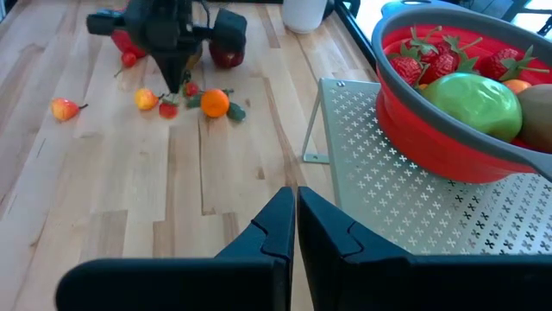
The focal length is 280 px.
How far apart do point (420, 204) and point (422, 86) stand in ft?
0.378

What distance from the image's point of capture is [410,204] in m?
0.228

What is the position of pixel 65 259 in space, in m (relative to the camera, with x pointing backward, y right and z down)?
(-0.298, -0.222, 0.112)

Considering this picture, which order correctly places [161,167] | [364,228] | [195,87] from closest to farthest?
[364,228]
[161,167]
[195,87]

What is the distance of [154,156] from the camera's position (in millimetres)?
391

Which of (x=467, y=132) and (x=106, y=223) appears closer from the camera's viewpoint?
(x=467, y=132)

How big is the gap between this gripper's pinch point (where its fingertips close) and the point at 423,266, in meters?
0.075

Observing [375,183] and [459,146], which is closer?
[459,146]

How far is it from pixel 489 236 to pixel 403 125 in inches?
4.21

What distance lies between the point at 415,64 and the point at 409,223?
0.140 m

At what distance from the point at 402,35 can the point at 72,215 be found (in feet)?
1.354

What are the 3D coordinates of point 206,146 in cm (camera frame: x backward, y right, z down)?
(-41.1, -9.8, -1.3)

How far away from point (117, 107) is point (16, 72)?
0.624 ft

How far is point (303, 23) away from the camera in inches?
24.20

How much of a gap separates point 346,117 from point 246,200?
167 millimetres

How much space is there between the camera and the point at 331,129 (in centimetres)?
27.5

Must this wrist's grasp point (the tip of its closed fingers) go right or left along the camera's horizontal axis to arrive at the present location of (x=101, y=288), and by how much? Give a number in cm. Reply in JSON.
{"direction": "left", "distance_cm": 3.2}

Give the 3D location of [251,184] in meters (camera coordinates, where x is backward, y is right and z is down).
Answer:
(-0.381, -0.030, 0.039)

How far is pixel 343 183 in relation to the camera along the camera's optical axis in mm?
236

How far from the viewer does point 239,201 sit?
1.193 ft

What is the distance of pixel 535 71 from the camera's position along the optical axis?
26.7 centimetres

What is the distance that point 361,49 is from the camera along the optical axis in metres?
0.622

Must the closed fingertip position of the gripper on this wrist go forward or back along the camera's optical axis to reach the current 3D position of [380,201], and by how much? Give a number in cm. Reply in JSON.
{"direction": "forward", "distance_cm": 11.9}

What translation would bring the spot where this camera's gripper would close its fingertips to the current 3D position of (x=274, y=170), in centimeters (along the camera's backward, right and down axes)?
(-29.1, -0.9, 0.3)

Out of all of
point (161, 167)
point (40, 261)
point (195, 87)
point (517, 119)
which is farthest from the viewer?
point (195, 87)

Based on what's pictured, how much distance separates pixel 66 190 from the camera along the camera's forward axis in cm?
34.5
